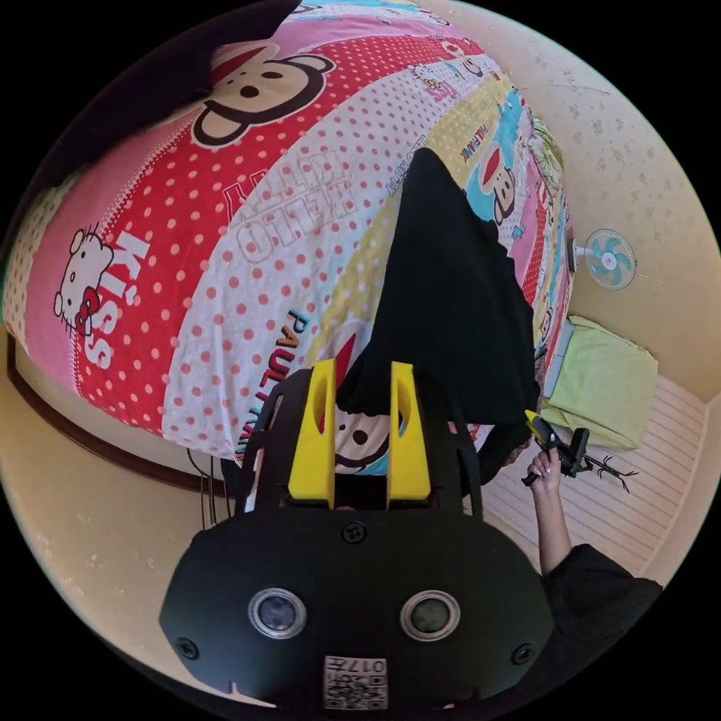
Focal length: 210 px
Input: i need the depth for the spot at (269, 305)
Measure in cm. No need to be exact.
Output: Around 18 cm.
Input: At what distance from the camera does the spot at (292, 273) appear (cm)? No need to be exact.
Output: About 18 cm from the camera.
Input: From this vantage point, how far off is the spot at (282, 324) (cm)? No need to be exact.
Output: It's roughly 19 cm from the lens.
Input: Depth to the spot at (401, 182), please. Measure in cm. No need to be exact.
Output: 20 cm or so.
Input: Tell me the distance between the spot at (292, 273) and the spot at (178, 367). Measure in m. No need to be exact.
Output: Roughly 0.13 m in a straight line.
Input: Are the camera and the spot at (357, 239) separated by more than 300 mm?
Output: no
